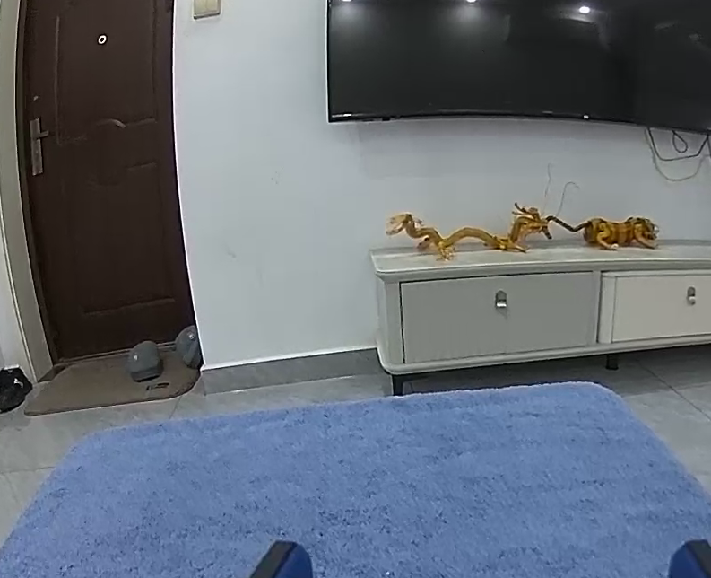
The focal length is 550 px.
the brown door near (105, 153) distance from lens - 222 centimeters.
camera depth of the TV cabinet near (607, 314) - 151 centimeters.
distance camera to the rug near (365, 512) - 38 centimeters.
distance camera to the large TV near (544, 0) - 149 centimeters.
